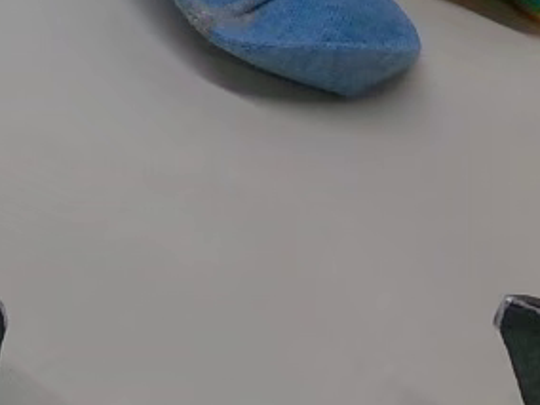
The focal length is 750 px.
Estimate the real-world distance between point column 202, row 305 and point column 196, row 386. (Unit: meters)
Around 0.017m, point to point.

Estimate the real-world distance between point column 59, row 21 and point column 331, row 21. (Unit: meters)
Around 0.067m, point to point.

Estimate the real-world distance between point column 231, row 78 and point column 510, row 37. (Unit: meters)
Around 0.100m, point to point.

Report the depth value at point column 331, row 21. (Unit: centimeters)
About 18.9cm.

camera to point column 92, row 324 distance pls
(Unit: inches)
About 5.1in from the camera.

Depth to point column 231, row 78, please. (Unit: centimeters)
Point column 231, row 78 sits about 18.6cm away.

